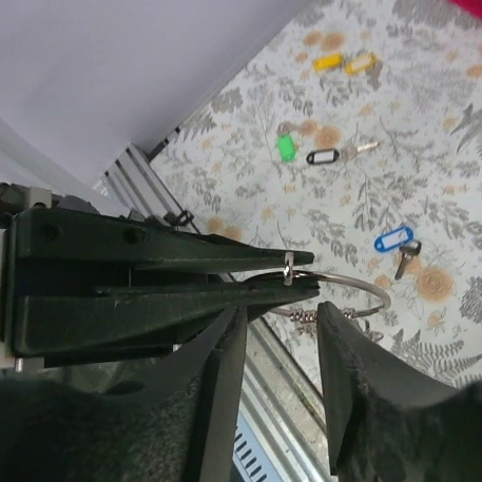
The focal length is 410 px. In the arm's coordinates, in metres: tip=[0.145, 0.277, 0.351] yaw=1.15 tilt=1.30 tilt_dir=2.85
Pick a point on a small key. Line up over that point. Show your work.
Small key: pixel (410, 250)
Going straight down, the gripper lands at: (421, 388)
Gap right in the picture ≈ 0.008 m (as if seen from straight overhead; perspective puts the point's pixel left of the landing spot)
Gap up in the picture ≈ 0.155 m
Picture right, in the arm's axes = (cos(yaw), sin(yaw)) = (cos(1.15), sin(1.15)) = (0.408, 0.913)
Picture up, in the arm's axes = (-sin(yaw), cos(yaw)) = (-0.913, 0.408)
Move = gap right × picture right + gap up × picture up = 0.008 × (0.408, 0.913) + 0.155 × (-0.913, 0.408) = (-0.138, 0.071) m
New position = tip + move = (0.145, 0.277) + (-0.138, 0.071) = (0.007, 0.348) m
Distance to move = √((-0.138)² + 0.071²) = 0.155 m
Lined up before the move (within 0.02 m)? 0.155 ≥ 0.02, so no
